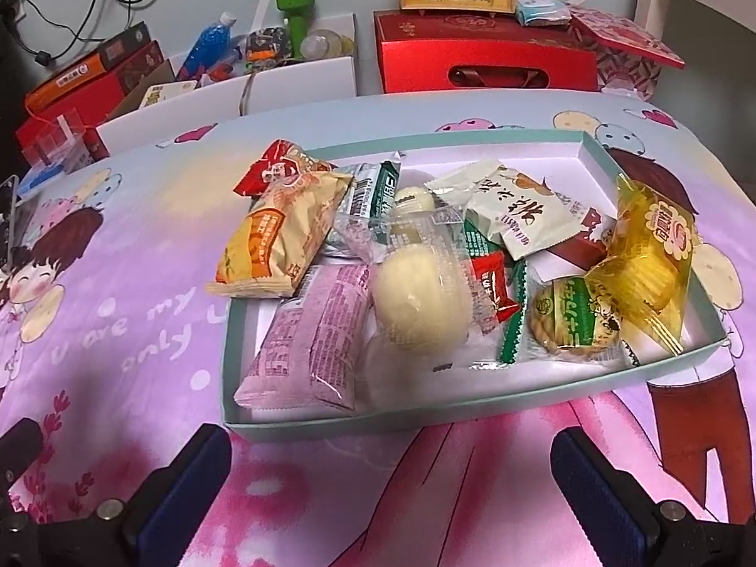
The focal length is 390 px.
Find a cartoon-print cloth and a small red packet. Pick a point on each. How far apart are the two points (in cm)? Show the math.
Cartoon-print cloth: at (431, 558), depth ≈ 15.3 cm
Small red packet: at (490, 269), depth ≈ 20.9 cm
Difference in the image plane ≈ 14.3 cm
Depth difference = 20.9 - 15.3 = 5.6 cm
Straight-line distance = √(difference in the image plane² + depth difference²) = √(14.3² + 5.6²) = 15.4 cm
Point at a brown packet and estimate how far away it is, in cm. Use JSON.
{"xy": [267, 258], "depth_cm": 18.5}
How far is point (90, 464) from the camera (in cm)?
18.4
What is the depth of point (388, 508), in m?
0.170
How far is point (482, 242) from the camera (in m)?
0.219
